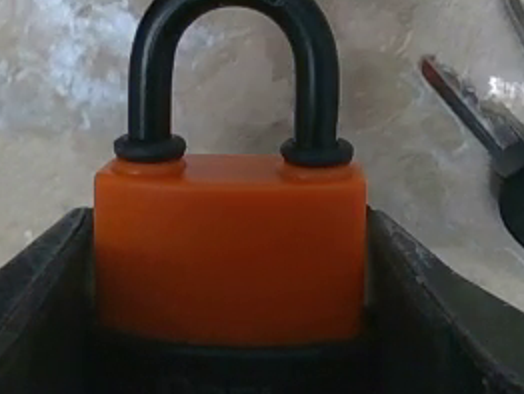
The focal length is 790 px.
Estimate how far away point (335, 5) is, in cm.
16.3
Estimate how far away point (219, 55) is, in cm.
17.2
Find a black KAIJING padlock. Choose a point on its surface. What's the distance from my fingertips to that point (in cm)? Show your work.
Where the fingertips would meet: at (232, 229), depth: about 14.9 cm
Black KAIJING padlock: at (231, 341), depth: about 11.7 cm
Ahead = object depth - fingertip depth = 11.7 - 14.9 = -3.2 cm
Right of the fingertips: about 0.0 cm
Down from the fingertips: about 1.3 cm
Distance = sqrt(ahead^2 + right^2 + down^2) = sqrt((-3.2)^2 + 0.0^2 + 1.3^2) = 3.5 cm
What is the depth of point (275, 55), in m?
0.170
